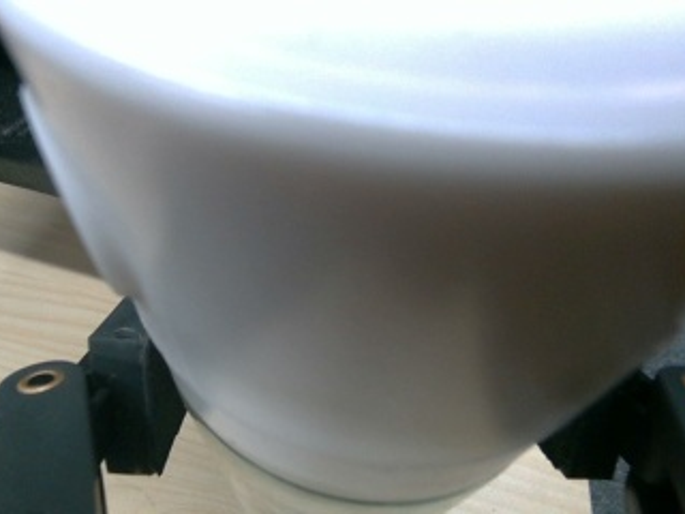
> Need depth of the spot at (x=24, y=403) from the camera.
Seen from the camera, the spot at (x=24, y=403) lies at a depth of 58 millimeters.
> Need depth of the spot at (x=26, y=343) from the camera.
Seen from the camera, the spot at (x=26, y=343) lies at a depth of 273 millimeters.
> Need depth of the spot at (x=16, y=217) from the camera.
Seen from the camera, the spot at (x=16, y=217) lies at a depth of 343 millimeters.
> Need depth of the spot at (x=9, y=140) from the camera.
Seen from the camera, the spot at (x=9, y=140) lies at a depth of 166 millimeters.
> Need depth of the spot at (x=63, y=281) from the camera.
Seen from the camera, the spot at (x=63, y=281) lies at a depth of 307 millimeters.
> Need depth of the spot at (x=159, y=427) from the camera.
Seen from the camera, the spot at (x=159, y=427) lies at a depth of 74 millimeters.
